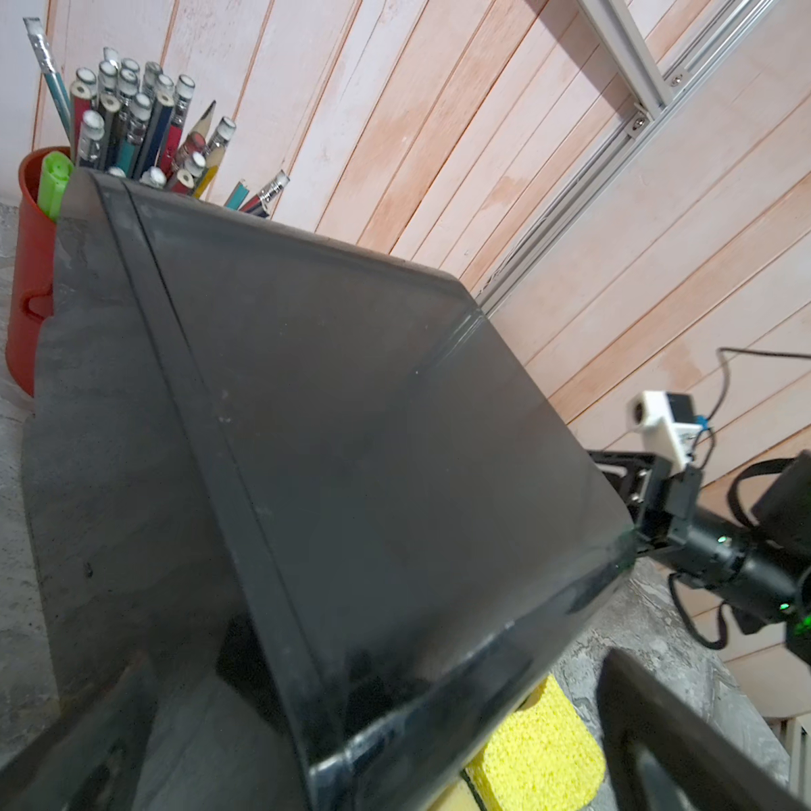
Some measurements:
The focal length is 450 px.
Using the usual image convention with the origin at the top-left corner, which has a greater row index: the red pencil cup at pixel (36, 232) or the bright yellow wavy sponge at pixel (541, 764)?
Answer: the bright yellow wavy sponge
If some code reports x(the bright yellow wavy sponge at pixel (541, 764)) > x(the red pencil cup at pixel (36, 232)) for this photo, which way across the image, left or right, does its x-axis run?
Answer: right
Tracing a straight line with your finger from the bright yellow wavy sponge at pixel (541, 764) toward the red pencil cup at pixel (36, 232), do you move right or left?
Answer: left
